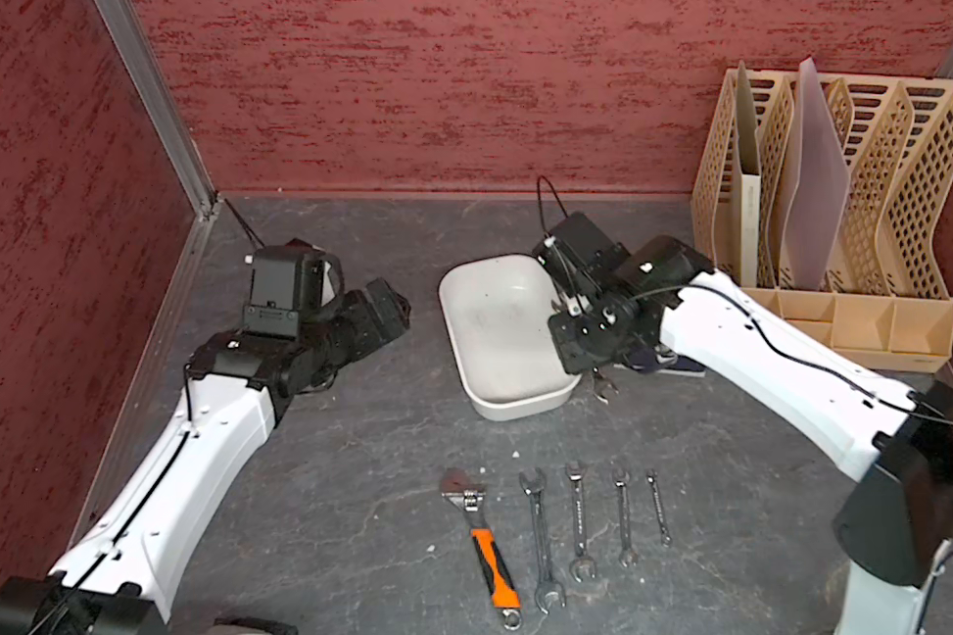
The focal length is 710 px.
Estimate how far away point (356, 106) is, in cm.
112.2
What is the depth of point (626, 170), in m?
1.228
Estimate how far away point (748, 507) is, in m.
0.898
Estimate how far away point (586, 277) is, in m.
0.635
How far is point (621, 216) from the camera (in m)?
1.210
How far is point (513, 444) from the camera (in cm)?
94.8
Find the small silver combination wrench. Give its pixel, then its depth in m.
(623, 504), 0.894 m
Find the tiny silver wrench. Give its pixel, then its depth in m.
(663, 531), 0.875 m
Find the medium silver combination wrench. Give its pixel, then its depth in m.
(583, 568), 0.842 m
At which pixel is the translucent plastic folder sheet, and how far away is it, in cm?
(816, 208), 102.1 cm
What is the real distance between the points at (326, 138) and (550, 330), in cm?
61.6
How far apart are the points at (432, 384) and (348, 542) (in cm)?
23.7
